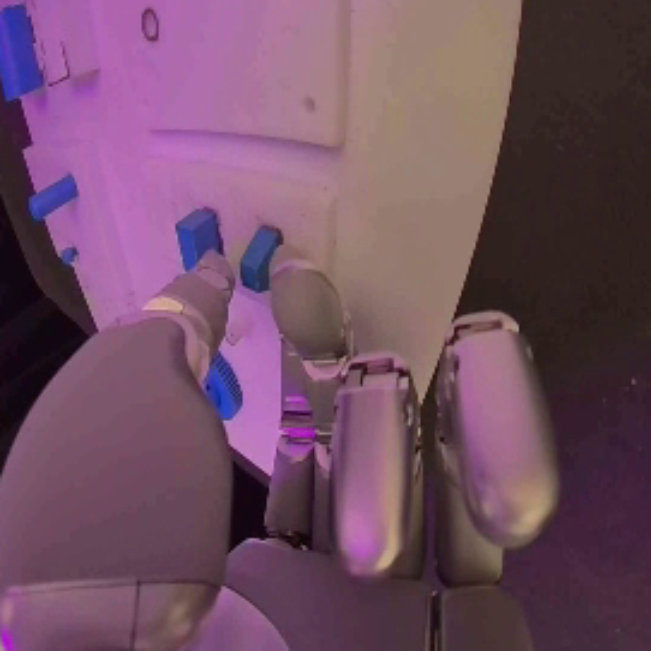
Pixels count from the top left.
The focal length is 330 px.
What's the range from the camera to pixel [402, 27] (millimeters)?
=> Pixel [402, 27] appears at a camera distance of 82mm.
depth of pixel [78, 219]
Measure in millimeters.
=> Pixel [78, 219] is at a depth of 212mm.
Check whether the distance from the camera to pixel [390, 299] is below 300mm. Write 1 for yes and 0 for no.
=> 1
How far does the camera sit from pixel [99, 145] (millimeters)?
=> The estimated depth of pixel [99, 145] from the camera is 172mm.
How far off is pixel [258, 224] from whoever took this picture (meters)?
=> Pixel [258, 224] sits 0.135m from the camera.
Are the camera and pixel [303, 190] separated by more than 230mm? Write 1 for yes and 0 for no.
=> 0
